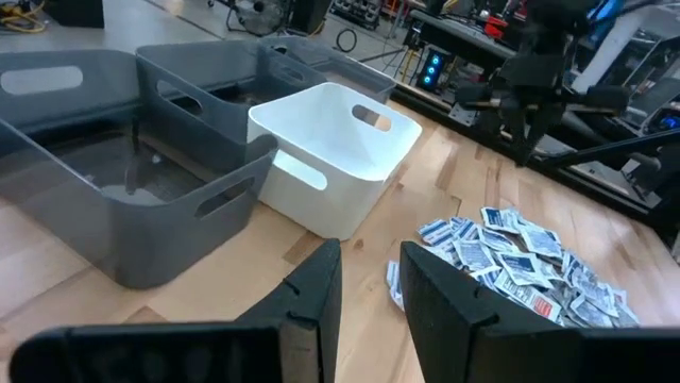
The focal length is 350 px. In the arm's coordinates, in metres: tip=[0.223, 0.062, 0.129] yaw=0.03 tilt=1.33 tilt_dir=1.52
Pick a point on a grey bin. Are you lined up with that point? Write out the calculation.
Grey bin: at (138, 184)
Going straight down, the gripper lands: below the image
Offset right in the image ≈ -0.169 m
Offset up in the image ≈ 0.203 m
Image right, in the arm's axes = (cos(yaw), sin(yaw)) = (cos(0.03), sin(0.03)) = (1.000, 0.030)
Image up, in the arm's axes = (-sin(yaw), cos(yaw)) = (-0.030, 1.000)
Move = offset right × image right + offset up × image up = -0.169 × (1.000, 0.030) + 0.203 × (-0.030, 1.000) = (-0.175, 0.198) m
New position = tip + move = (0.223, 0.062) + (-0.175, 0.198) = (0.048, 0.260) m
Length of the move = √((-0.175)² + 0.198²) = 0.264 m
Lined up (within 0.02 m)? 0.264 ≥ 0.02, so no
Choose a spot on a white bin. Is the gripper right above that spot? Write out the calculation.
White bin: at (320, 187)
Going straight down, the gripper lands: below the image
Offset right in the image ≈ -0.001 m
Offset up in the image ≈ 0.172 m
Image right, in the arm's axes = (cos(yaw), sin(yaw)) = (cos(0.03), sin(0.03)) = (1.000, 0.030)
Image up, in the arm's axes = (-sin(yaw), cos(yaw)) = (-0.030, 1.000)
Move = offset right × image right + offset up × image up = -0.001 × (1.000, 0.030) + 0.172 × (-0.030, 1.000) = (-0.006, 0.172) m
New position = tip + move = (0.223, 0.062) + (-0.006, 0.172) = (0.217, 0.234) m
Length of the move = √((-0.006)² + 0.172²) = 0.172 m
Lined up (within 0.02 m)? 0.172 ≥ 0.02, so no
